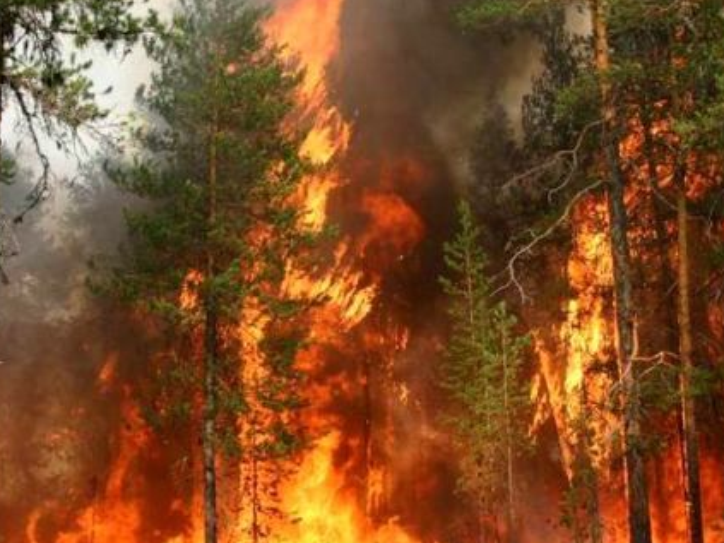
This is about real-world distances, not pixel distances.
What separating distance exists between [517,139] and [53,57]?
1067 inches

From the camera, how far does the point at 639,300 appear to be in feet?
92.1

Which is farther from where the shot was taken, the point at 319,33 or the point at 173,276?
the point at 319,33

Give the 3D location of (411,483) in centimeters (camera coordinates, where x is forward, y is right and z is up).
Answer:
(2974, 196, -833)

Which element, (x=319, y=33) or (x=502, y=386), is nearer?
(x=502, y=386)

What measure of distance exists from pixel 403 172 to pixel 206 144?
14.9 metres

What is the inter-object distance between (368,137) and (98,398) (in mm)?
15975

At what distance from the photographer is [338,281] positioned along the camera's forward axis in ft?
104

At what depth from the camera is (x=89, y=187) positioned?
3653cm

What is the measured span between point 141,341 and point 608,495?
19272 millimetres

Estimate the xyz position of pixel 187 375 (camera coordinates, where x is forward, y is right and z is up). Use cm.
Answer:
(1934, -438, -263)

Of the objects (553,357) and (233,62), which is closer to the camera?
(233,62)

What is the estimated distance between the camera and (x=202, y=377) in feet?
64.6

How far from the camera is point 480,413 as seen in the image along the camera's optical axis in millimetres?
23218

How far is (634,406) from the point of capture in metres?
15.2

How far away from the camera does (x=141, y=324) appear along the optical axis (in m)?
31.5

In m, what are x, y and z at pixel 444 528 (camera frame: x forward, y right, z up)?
(29.31, 3.19, -9.95)

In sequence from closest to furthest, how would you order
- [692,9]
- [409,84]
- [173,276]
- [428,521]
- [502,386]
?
[692,9]
[173,276]
[502,386]
[428,521]
[409,84]

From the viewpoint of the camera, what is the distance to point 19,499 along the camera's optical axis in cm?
2789

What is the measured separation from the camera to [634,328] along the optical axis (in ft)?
56.8

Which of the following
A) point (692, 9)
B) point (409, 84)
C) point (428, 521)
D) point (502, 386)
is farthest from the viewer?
point (409, 84)

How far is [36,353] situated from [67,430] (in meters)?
3.54

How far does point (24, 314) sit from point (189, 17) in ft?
50.3
